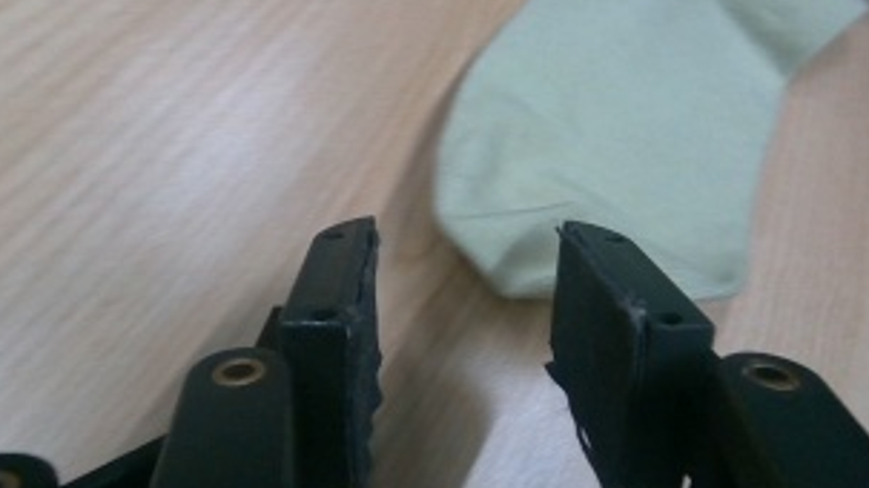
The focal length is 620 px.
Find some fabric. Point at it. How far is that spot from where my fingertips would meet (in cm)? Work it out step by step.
Where the fingertips would meet: pixel (466, 288), depth ≈ 11.2 cm
Fabric: pixel (609, 127), depth ≈ 15.1 cm
Forward = object depth - fingertip depth = 15.1 - 11.2 = 3.9 cm
Right of the fingertips ≈ 3.9 cm
Down from the fingertips ≈ -3.7 cm
Distance = √(forward² + right² + down²) = √(3.9² + 3.9² + (-3.7)²) = 6.6 cm
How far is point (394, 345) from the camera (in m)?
0.118
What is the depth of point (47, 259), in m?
0.111
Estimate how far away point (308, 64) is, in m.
0.144
